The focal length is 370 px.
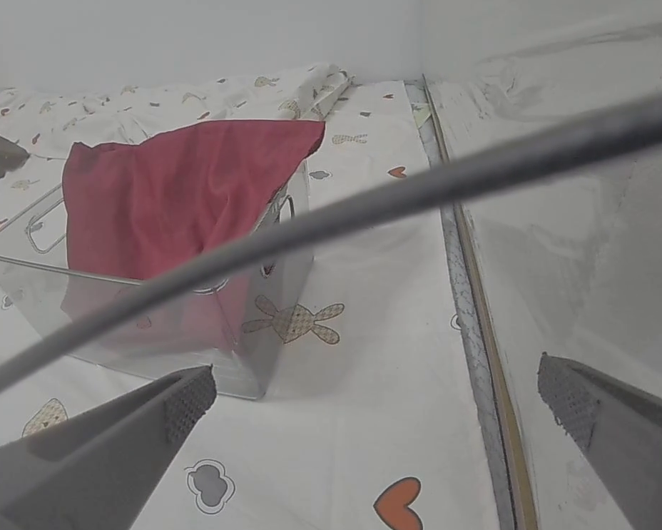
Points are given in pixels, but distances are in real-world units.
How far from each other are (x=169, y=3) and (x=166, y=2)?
1.3cm

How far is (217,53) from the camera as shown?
1173 mm

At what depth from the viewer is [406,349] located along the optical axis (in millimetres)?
355

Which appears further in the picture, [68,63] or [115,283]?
[68,63]

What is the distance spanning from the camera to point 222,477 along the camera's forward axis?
277 mm

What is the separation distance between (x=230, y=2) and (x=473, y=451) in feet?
4.536

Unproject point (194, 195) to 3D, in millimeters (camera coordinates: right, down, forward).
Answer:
(-153, -73, 398)

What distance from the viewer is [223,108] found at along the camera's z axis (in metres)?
0.961

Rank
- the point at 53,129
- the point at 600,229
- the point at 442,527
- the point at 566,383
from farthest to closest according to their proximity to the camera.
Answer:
the point at 53,129, the point at 442,527, the point at 600,229, the point at 566,383

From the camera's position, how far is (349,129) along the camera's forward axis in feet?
2.728

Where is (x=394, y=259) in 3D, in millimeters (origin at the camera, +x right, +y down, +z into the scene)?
(79, -6, 457)

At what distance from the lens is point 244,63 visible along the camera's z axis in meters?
1.182

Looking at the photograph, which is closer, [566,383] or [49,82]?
[566,383]

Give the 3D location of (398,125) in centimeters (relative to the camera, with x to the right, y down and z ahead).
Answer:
(15.6, -32.5, 81.9)

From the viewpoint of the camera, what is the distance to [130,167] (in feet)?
1.386

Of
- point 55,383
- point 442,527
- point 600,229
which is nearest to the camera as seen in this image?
point 600,229

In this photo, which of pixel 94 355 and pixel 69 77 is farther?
pixel 69 77

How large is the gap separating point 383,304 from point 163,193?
274 millimetres

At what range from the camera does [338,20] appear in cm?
106.1

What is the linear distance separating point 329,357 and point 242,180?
0.650 ft

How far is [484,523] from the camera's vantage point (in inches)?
8.72

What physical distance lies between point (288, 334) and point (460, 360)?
17.2cm

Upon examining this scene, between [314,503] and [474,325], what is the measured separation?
0.219m
